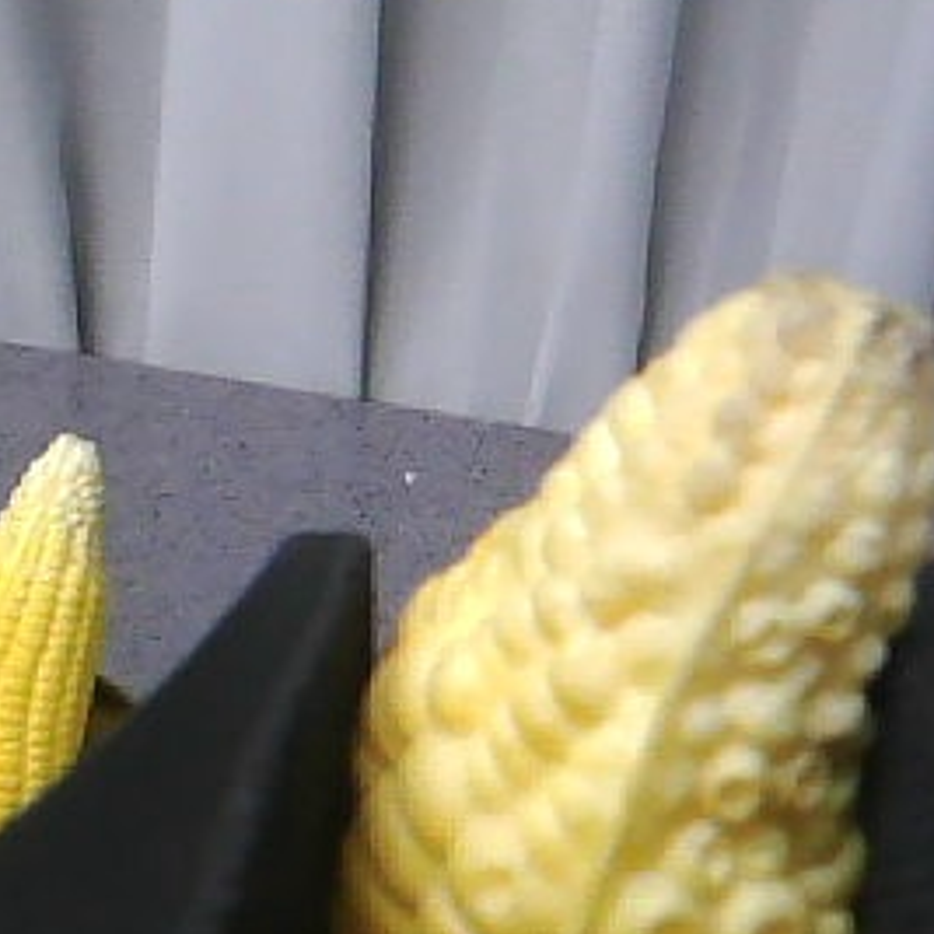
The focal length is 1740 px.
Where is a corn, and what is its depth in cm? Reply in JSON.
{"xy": [603, 858], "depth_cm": 10.1}
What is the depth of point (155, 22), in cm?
73.0
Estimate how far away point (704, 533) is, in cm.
10.4
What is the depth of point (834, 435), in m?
0.105
